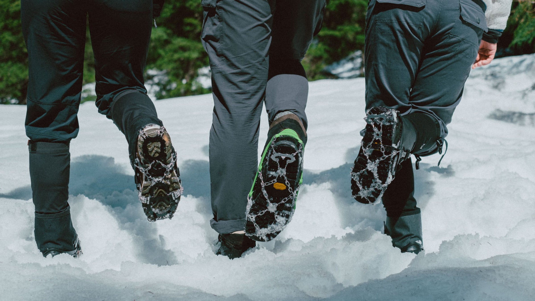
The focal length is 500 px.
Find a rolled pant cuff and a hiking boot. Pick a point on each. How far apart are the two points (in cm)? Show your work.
Rolled pant cuff: pixel (228, 225), depth ~ 127.7 cm
Hiking boot: pixel (276, 180), depth ~ 111.5 cm
Offset in the image plane ~ 17.3 cm
Depth offset = 127.7 - 111.5 = 16.2 cm
Distance = sqrt(offset in the image plane**2 + depth offset**2) = sqrt(17.3**2 + 16.2**2) = 23.7 cm
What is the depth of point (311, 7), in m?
1.25
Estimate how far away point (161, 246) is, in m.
1.45
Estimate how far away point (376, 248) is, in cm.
122.9
